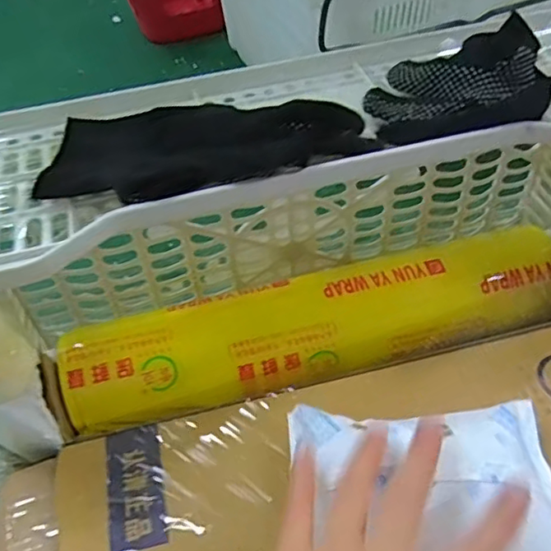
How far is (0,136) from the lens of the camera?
1.338 ft

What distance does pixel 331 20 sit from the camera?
2.555ft

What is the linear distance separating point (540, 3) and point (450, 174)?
0.603 m

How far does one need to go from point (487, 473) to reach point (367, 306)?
18.1cm

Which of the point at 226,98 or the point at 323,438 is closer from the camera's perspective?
the point at 323,438

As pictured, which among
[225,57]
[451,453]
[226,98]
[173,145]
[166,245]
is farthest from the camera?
[225,57]

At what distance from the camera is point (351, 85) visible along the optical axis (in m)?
0.428

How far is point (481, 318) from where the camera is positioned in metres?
0.481

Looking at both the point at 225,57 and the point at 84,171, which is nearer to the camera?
the point at 84,171

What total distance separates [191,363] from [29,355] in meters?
0.134

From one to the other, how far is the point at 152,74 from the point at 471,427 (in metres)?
1.239

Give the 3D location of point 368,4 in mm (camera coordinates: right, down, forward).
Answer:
(125, -367, 790)

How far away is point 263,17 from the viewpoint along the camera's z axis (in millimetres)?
1116

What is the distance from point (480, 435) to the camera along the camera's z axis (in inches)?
13.18

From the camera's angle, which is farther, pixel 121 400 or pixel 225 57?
pixel 225 57

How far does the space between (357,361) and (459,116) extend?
0.688 ft

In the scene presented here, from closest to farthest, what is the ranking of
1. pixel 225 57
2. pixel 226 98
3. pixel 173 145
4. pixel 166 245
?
pixel 173 145 → pixel 226 98 → pixel 166 245 → pixel 225 57

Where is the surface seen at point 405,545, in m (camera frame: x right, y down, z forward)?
(0.061, 0.126, 0.272)

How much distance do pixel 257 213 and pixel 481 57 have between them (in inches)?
8.38

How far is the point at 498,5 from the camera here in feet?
2.894

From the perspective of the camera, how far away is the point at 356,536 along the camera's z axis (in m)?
0.275

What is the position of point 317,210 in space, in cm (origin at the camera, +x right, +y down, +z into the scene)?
(3.7, -5.7, 51.5)

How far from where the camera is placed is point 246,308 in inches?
18.34
